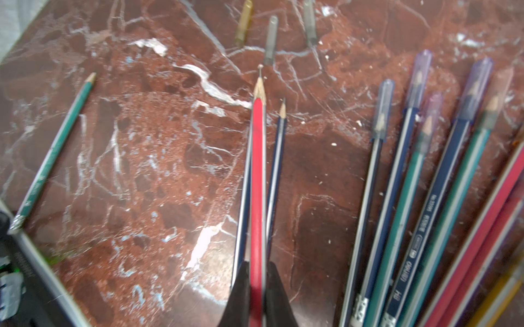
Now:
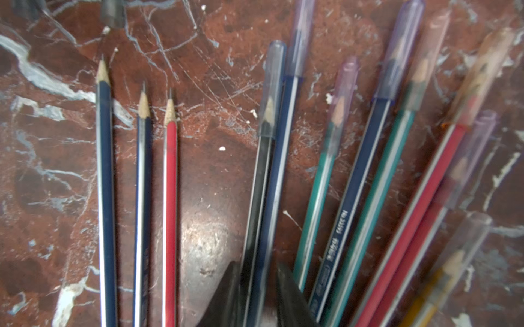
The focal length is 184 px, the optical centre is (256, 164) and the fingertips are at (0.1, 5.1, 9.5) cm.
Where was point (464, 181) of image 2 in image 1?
out of view
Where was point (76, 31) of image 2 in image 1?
[241, 65]
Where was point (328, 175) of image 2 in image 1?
[419, 169]
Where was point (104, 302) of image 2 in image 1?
[238, 241]
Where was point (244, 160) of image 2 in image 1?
[350, 153]
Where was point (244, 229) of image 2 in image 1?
[347, 202]
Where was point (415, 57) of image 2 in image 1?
[487, 95]
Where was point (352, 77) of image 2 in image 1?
[437, 105]
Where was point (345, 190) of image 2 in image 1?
[432, 182]
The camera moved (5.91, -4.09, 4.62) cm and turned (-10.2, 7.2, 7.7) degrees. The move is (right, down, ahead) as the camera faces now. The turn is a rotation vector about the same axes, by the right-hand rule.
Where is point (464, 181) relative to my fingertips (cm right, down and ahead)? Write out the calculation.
Same point in image 1: out of view, so can't triangulate
Depth by eye ≈ 8.6 cm
Right of the camera = (x - centre x) × depth / focal length = (464 - 256) × 8.6 / 184 = 9.7 cm
Down from the camera = (y - centre y) × depth / focal length = (181 - 164) × 8.6 / 184 = 0.8 cm
From the fingertips = (right, down, depth) - fingertips = (9.7, 0.8, 8.6) - (0.1, 5.1, 9.5) = (9.6, -4.3, -0.9) cm
Between the fingers? no
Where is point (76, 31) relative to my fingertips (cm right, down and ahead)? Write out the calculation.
Same point in image 1: (241, 65)
Lens distortion: small
Without the rotation = (241, 65) rotated by (10.2, -7.2, -7.7) degrees = (196, 20)
Parallax in x = 196 - 76 = 120 px
Pixels from centre = 196 - 256 = -60 px
Depth = (focal length × move right - pixels from centre × move ahead) / parallax = (184 × 5.91 - (-60) × 4.62) / 120 = (1087.44 - (-277.2)) / 120 = 1364.64 / 120 = 11.4 cm
Right of the camera ≈ -11.2 cm
Down from the camera ≈ -7.8 cm
From the fingertips = (right, down, depth) - fingertips = (-11.2, -7.8, 11.4) - (0.1, 5.1, 9.5) = (-11.3, -12.9, 1.9) cm
Between the fingers? no
